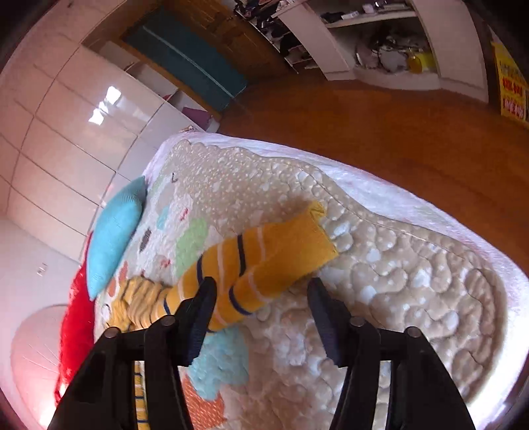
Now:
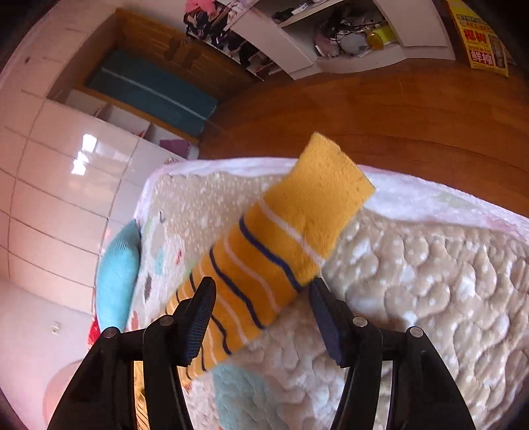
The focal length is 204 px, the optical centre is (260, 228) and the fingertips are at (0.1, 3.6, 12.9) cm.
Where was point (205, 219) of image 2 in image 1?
[218, 185]
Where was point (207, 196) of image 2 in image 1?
[224, 166]
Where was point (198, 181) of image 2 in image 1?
[217, 151]
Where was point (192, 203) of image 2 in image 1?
[208, 169]
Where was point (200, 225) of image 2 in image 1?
[212, 189]
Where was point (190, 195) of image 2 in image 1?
[207, 162]
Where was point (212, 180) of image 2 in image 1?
[231, 153]
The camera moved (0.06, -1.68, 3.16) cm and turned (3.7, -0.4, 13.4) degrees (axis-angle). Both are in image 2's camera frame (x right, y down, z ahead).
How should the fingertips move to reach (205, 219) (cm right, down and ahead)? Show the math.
In image 1: (218, 185)
Lens distortion: too large to triangulate
Depth by eye ~ 25.3 cm
Right of the camera ~ -7.0 cm
Down from the camera ~ -1.0 cm
From the fingertips = (right, down, depth) - fingertips = (-7.0, -1.0, 25.3) - (0.1, 3.6, 12.9) = (-7.1, -4.6, 12.4) cm
Would the fingertips close on that exact spot? no
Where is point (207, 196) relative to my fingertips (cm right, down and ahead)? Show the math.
In image 1: (224, 166)
Lens distortion: small
Without the rotation = (224, 166) rotated by (-3.7, 0.4, -13.4) degrees = (214, 190)
Shift in x = 214 - 207 = 7 px, too small to triangulate
Depth by eye ~ 26.7 cm
Right of the camera ~ -7.2 cm
Down from the camera ~ -4.2 cm
From the fingertips = (right, down, depth) - fingertips = (-7.2, -4.2, 26.7) - (0.1, 3.6, 12.9) = (-7.3, -7.8, 13.8) cm
Would the fingertips close on that exact spot? no
